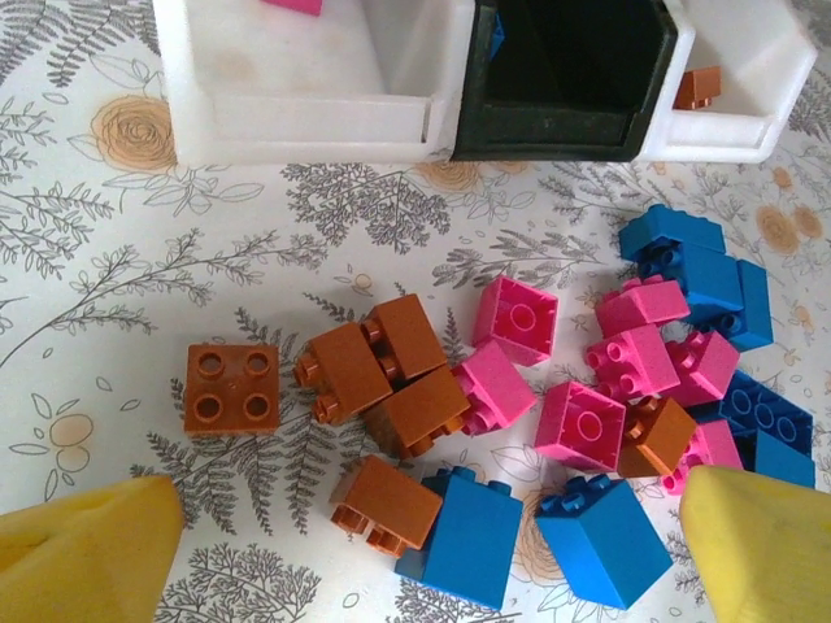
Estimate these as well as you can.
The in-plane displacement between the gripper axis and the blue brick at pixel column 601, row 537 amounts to 6.9 cm right and 9.4 cm down.
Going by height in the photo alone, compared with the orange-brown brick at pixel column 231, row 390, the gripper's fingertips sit lower.
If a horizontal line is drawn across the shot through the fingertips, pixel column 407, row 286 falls above it.
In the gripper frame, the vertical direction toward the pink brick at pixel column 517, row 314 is down.
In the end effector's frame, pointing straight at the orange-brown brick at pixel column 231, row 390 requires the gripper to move down.
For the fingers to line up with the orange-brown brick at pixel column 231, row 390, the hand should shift 6.9 cm left.
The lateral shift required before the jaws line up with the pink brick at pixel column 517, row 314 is 4.3 cm right.
